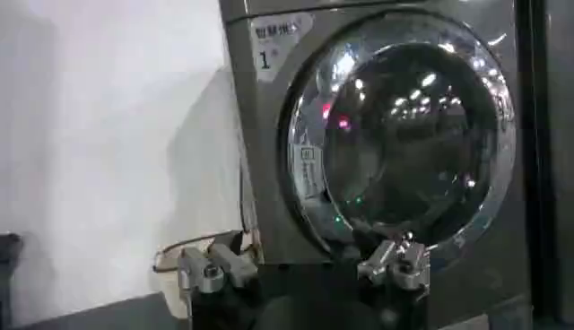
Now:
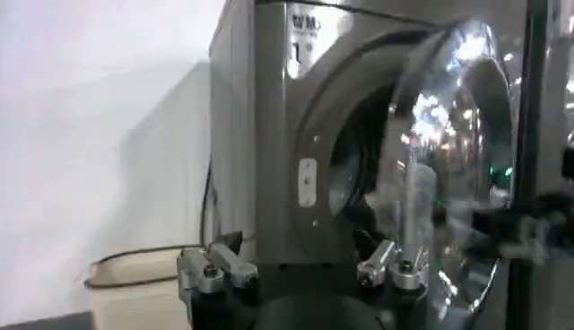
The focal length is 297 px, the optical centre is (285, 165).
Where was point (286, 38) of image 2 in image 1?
[253, 49]
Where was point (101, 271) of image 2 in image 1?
[166, 258]
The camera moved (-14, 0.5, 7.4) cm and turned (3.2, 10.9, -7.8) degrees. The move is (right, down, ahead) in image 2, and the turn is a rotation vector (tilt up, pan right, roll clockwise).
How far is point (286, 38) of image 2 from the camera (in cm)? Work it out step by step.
Match in image 1: (253, 49)
Lens distortion: small
Corrected for the turn = (253, 49) rotated by (-3.2, -10.9, 7.8) degrees = (211, 57)
Disparity in x = 211 - 286 = -75 px
Pixels from centre = 211 - 285 = -74 px
Depth = (focal length * move right - pixels from centre * move ahead) / disparity = (297 * (-14) - (-74) * 7.4) / (-75) = (-4158 - (-547.6)) / (-75) = -3610.4 / (-75) = 48.1 cm
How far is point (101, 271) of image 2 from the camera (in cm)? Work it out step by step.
Match in image 1: (166, 258)
Lens distortion: small
Corrected for the turn = (166, 258) rotated by (-3.2, -10.9, 7.8) degrees = (76, 264)
Disparity in x = 76 - 101 = -25 px
Pixels from centre = 76 - 285 = -209 px
Depth = (focal length * move right - pixels from centre * move ahead) / disparity = (297 * (-14) - (-209) * 7.4) / (-25) = (-4158 - (-1546.6)) / (-25) = -2611.4 / (-25) = 104.5 cm
